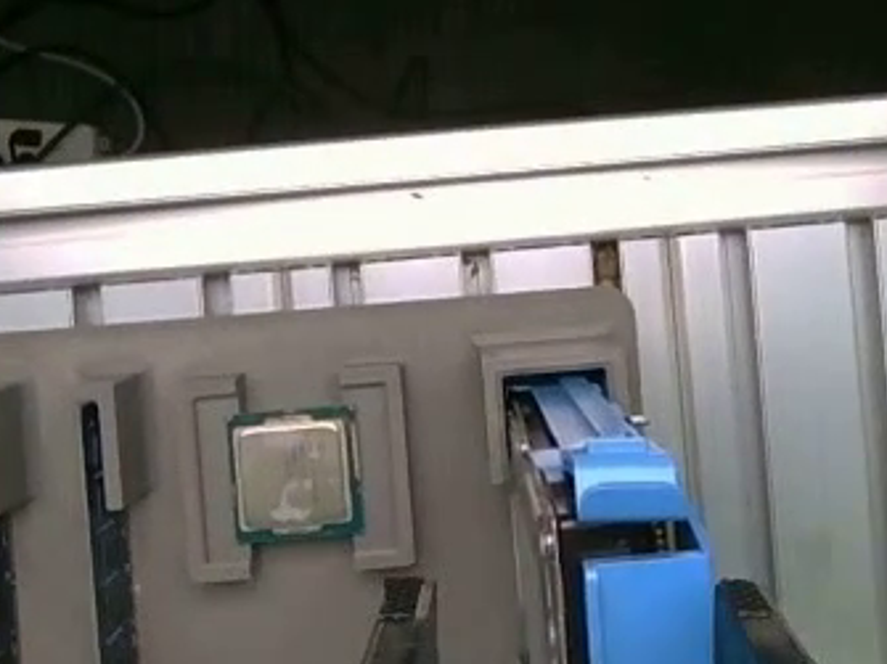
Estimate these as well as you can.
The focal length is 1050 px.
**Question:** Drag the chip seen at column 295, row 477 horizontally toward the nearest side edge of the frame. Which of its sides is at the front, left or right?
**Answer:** Left.

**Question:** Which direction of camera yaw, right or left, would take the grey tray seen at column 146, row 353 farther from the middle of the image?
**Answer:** Right.

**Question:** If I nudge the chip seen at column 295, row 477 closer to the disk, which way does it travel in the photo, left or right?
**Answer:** Right.

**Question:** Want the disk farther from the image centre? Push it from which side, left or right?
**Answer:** Left.

